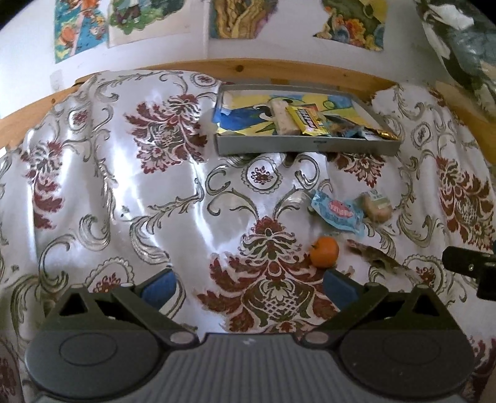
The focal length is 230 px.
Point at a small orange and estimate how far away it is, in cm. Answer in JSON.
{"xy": [325, 252], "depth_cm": 25.7}
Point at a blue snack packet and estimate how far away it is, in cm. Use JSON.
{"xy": [338, 214], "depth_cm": 31.3}
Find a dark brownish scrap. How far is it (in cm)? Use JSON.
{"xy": [378, 257], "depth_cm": 24.7}
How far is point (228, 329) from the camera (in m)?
0.187
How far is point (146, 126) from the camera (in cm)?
33.6
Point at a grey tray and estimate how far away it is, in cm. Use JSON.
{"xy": [307, 146], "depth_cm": 36.5}
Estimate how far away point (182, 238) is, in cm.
26.2
